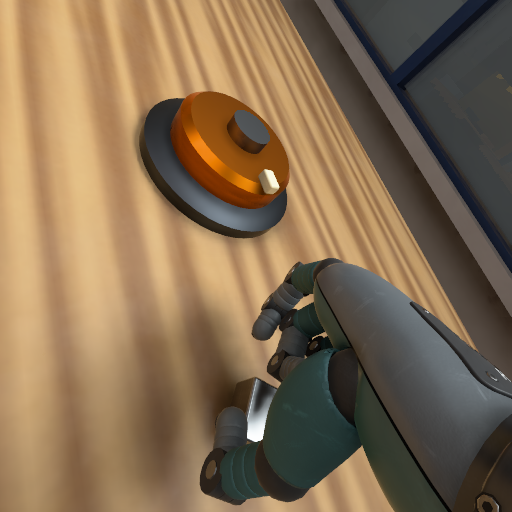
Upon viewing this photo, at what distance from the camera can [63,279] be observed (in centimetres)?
17.0

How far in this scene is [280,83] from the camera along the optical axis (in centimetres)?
48.9

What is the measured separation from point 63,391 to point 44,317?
0.038 m

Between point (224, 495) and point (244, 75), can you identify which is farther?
point (244, 75)

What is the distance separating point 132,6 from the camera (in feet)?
1.111

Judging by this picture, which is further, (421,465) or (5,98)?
(5,98)

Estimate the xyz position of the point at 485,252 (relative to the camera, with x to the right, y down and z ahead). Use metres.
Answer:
(0.968, -0.015, 1.309)

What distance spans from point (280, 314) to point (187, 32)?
0.383 metres

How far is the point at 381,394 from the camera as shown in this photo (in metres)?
0.077

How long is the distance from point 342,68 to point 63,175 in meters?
2.213

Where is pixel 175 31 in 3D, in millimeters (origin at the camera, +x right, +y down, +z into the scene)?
(-96, -267, 369)

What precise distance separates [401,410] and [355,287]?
0.156ft

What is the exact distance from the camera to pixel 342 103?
6.501 feet

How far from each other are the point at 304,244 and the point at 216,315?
14.1 cm

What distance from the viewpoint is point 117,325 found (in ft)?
0.577

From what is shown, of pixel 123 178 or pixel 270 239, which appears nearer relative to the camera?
pixel 123 178

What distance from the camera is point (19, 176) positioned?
18.2 centimetres

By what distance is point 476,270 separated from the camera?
4.872 feet

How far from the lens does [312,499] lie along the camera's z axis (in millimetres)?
197

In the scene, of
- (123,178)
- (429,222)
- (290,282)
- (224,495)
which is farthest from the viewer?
(429,222)

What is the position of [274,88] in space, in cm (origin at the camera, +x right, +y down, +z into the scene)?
(2.8, -25.2, 46.6)

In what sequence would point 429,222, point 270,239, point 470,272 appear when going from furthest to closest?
point 429,222 > point 470,272 > point 270,239

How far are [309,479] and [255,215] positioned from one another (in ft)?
0.656
